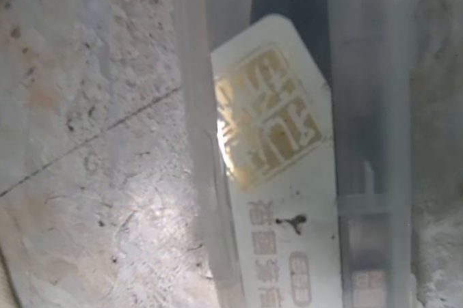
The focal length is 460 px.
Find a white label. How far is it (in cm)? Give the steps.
Location: (273, 90)
Endpoints: (230, 195), (335, 187)
Size in the image = √((335 − 230)² + (195 − 187)²) = 105 px
True size ≈ 2.2 cm
Distance = focal length × true size ÷ size in the image = 460 × 2.2 ÷ 105 = 9.6 cm
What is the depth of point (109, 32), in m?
0.105
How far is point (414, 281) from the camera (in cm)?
11.5
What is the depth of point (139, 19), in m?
0.103
